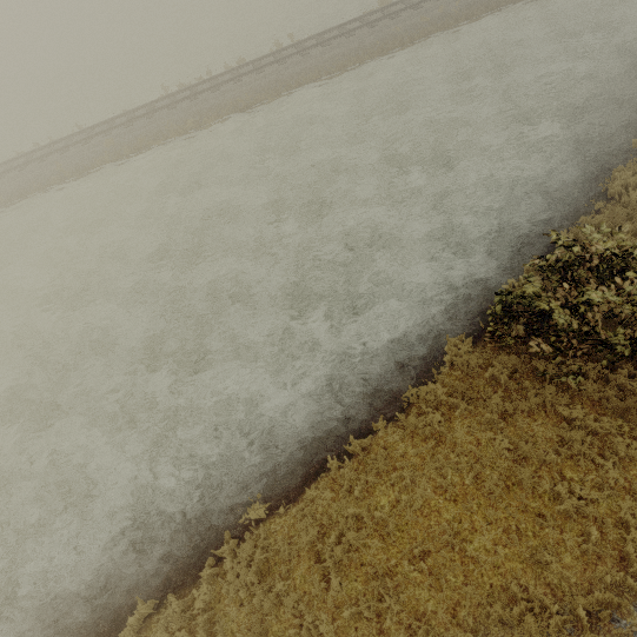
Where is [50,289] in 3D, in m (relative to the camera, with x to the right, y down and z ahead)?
(-11.73, -1.25, 17.06)

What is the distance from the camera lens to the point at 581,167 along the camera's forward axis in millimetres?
11942

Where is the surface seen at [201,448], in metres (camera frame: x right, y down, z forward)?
(-3.02, 3.39, 9.82)

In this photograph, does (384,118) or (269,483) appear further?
(384,118)

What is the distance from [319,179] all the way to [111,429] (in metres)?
12.0

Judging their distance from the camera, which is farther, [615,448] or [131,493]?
[131,493]

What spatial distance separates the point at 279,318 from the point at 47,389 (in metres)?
8.38

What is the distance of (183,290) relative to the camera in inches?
558

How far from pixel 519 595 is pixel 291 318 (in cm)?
848

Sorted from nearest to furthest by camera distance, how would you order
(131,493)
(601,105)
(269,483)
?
(269,483) → (131,493) → (601,105)

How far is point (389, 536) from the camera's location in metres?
7.20

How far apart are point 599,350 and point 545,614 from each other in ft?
16.1

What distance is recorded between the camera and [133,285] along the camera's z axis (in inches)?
602

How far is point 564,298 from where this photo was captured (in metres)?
6.89

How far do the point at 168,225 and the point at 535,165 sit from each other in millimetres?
14837

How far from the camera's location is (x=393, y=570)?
6.83 m

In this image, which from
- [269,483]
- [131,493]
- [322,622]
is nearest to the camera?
[322,622]

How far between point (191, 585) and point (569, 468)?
7955mm

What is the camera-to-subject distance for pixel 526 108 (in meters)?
14.8

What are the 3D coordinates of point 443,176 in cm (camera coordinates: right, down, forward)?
(461, -520, 1385)

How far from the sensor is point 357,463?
8231 mm

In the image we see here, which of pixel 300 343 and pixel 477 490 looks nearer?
pixel 477 490

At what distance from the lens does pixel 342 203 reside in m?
14.7
